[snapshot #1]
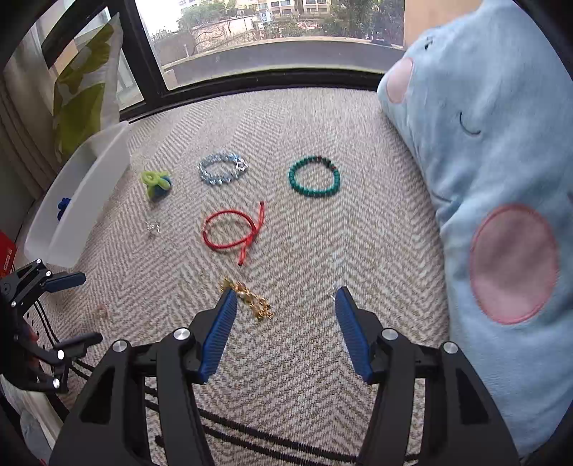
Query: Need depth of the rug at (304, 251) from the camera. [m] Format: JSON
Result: {"value_m": 0.192}
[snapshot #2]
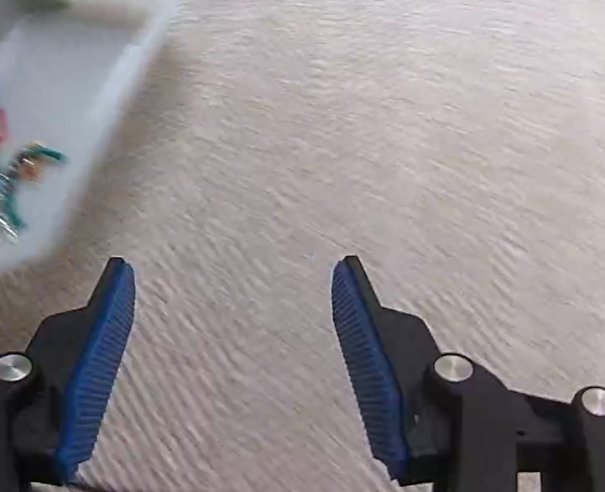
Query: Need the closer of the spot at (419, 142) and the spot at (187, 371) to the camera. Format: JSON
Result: {"value": "spot at (187, 371)"}
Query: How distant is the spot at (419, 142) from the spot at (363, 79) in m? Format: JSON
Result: {"value_m": 0.067}
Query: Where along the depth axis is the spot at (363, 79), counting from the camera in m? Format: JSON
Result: {"value_m": 0.370}
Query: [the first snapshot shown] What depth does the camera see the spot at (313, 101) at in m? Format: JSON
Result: {"value_m": 0.334}
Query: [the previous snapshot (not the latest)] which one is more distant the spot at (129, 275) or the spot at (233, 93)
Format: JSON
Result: {"value": "spot at (233, 93)"}
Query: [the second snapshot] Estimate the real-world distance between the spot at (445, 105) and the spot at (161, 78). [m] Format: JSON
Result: {"value_m": 0.217}
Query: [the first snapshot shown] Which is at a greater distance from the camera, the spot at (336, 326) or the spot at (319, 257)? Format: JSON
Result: {"value": "spot at (319, 257)"}
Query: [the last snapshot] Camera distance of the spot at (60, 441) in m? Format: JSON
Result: {"value_m": 0.067}
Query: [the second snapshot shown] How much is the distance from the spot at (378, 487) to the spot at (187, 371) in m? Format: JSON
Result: {"value_m": 0.125}
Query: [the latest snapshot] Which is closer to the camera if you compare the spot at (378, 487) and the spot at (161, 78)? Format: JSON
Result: {"value": "spot at (378, 487)"}
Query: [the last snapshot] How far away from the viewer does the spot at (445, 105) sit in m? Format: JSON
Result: {"value_m": 0.363}
